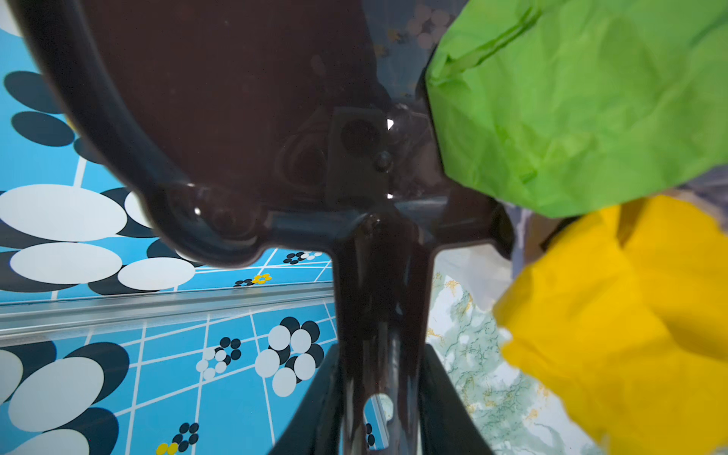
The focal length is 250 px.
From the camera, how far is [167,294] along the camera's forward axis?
43.3 cm

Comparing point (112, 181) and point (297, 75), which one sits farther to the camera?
point (112, 181)

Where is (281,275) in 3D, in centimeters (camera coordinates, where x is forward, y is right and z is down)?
(54.0, -20.8, 12.9)

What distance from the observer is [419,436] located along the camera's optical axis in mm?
63

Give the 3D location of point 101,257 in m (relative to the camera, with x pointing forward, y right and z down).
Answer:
(0.334, -0.366, 0.058)

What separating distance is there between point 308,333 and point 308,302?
0.214 feet

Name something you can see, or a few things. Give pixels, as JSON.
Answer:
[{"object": "green paper wad", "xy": [571, 99]}, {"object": "dark dustpan", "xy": [236, 99]}]

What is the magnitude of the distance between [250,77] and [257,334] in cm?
56.4

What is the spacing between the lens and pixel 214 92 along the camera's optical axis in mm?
61

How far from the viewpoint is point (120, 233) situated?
0.32 m

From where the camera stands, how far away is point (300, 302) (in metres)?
0.60

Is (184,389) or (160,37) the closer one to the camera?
(160,37)

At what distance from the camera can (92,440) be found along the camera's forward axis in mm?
328

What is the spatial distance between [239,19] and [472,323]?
0.41 metres

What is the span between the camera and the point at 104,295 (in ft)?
1.26

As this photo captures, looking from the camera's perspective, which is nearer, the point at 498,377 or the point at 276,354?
the point at 498,377

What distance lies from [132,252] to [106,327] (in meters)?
0.14

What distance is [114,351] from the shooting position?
1.254 ft
